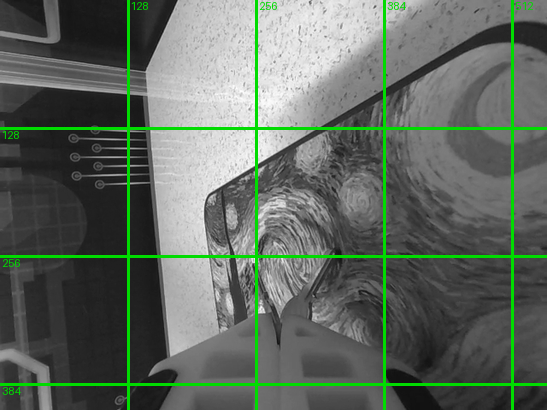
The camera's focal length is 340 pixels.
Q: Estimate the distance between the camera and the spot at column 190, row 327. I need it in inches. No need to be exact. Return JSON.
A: {"result_in": 20}
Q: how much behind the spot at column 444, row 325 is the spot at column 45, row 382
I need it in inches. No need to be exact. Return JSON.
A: {"result_in": 20}
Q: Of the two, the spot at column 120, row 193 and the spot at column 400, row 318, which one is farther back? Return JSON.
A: {"result": "spot at column 120, row 193"}
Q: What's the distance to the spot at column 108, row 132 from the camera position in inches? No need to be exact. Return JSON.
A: {"result_in": 27}
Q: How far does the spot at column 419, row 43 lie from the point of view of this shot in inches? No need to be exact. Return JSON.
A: {"result_in": 6}
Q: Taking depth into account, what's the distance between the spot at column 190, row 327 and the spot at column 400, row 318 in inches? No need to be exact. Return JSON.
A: {"result_in": 18}
